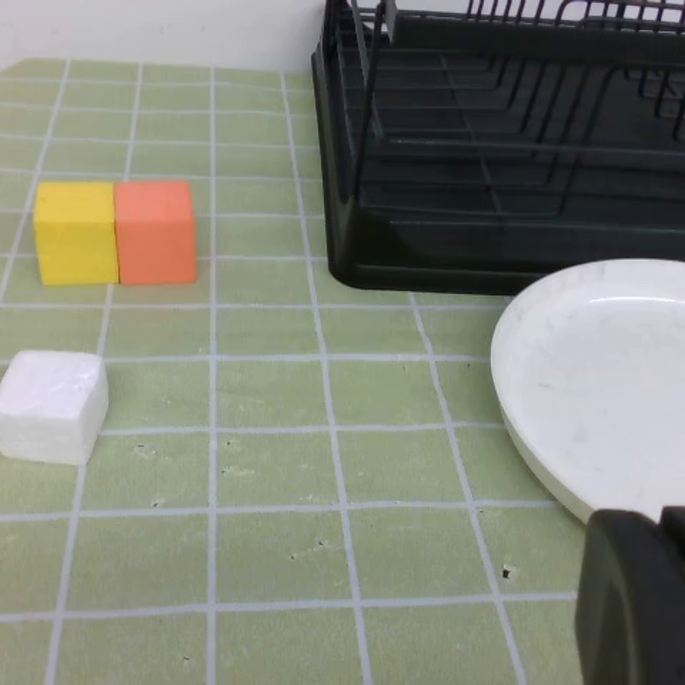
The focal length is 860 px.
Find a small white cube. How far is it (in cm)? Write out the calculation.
Position in the image: (50, 406)
Edges: (45, 461), (53, 351)
Size in the image = sqrt((53 - 45)**2 + (461 - 351)**2) = 110 px
Real size ~ 4.3 cm
Depth = focal length * real size / size in the image = 860 * 4.3 / 110 = 33.6 cm
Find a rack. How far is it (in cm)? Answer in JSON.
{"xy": [655, 139], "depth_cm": 52.9}
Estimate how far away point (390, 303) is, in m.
0.424
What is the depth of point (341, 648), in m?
0.280
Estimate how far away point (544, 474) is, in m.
0.335
